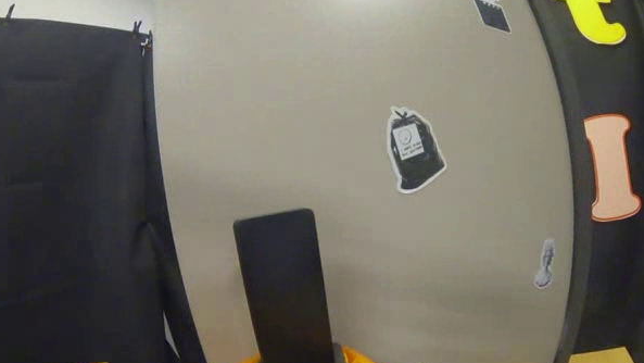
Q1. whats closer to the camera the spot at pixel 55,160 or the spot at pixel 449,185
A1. The spot at pixel 449,185.

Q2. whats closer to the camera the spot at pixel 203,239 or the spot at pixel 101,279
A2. The spot at pixel 203,239.

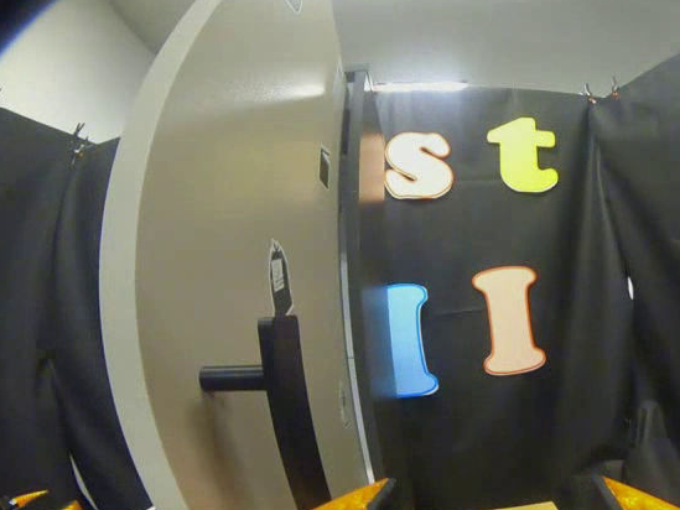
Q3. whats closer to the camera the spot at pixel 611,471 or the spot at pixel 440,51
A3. The spot at pixel 611,471.

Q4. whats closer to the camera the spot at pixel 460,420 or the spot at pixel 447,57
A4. The spot at pixel 460,420.

